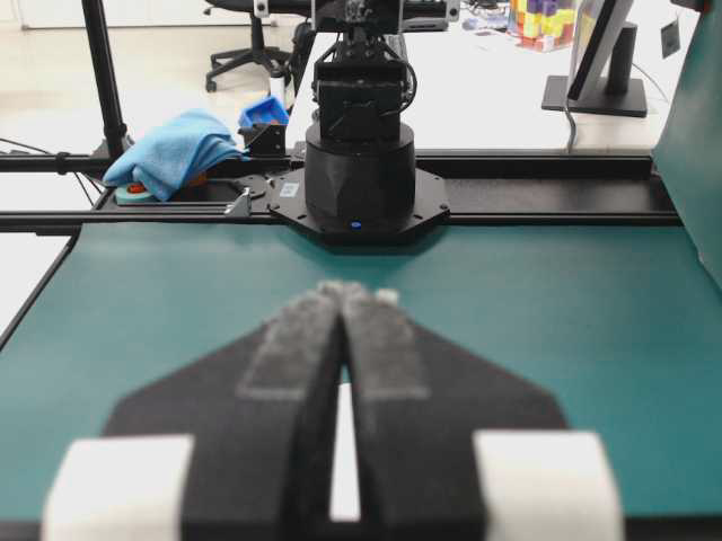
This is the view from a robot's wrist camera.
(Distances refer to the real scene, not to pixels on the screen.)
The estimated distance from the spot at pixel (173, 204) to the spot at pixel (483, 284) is 37.8cm.
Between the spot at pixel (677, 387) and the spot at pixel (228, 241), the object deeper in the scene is the spot at pixel (228, 241).
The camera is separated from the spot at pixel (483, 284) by 73.3cm.
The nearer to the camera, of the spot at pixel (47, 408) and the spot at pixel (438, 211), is the spot at pixel (47, 408).
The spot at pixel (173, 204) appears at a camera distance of 86.2cm.
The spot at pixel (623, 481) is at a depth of 50.7cm.
